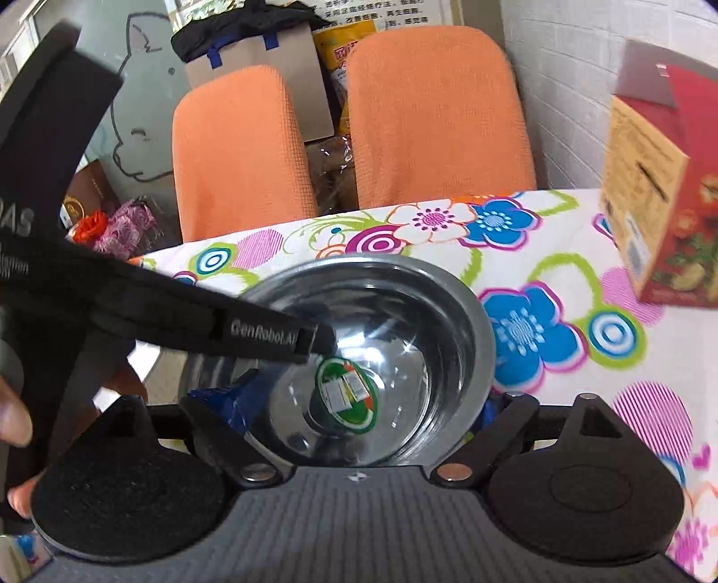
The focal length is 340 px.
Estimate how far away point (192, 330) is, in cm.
9.3
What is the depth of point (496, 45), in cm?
52.4
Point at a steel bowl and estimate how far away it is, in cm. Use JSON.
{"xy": [415, 331], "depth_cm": 16.0}
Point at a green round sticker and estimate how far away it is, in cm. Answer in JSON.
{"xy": [348, 391], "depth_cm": 15.0}
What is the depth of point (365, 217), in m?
0.300
